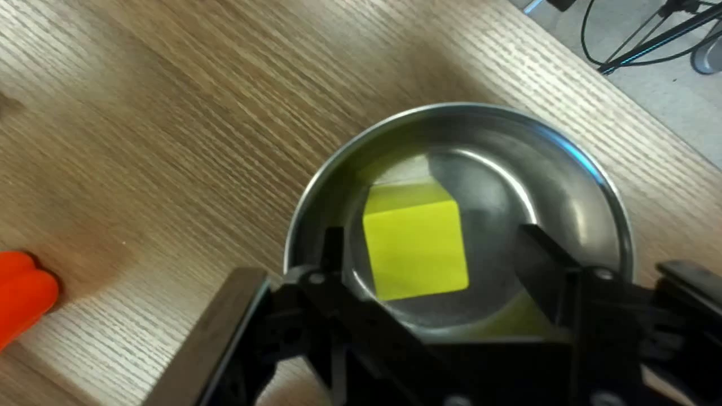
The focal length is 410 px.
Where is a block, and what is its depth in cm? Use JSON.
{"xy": [418, 252], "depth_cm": 14.7}
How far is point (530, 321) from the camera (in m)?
0.191
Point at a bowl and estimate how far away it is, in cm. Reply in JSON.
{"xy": [612, 194], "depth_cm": 15.4}
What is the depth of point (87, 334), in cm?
22.2
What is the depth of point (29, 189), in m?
0.209
